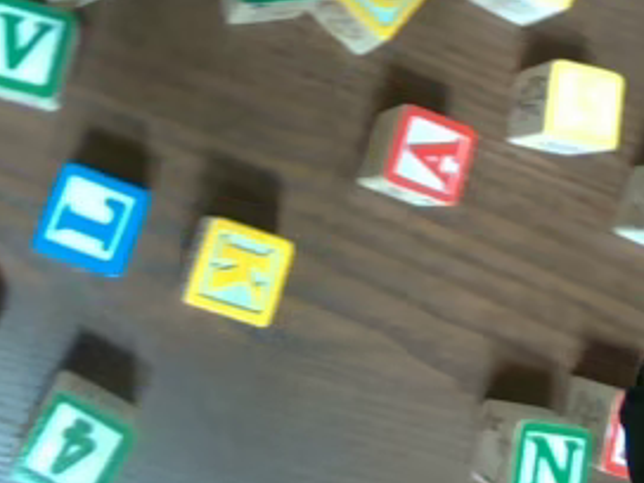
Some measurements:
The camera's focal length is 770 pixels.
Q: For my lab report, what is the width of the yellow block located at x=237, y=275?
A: 3.1 cm
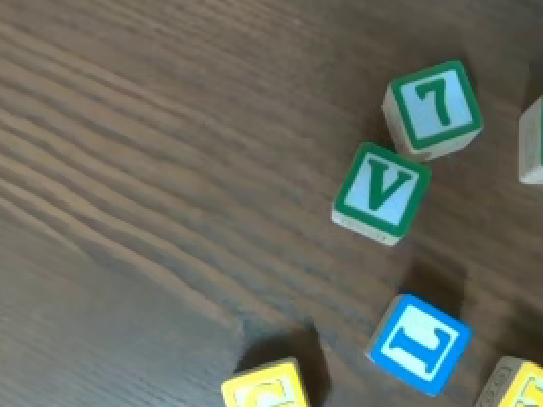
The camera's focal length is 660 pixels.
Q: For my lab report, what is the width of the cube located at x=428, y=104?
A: 3.4 cm
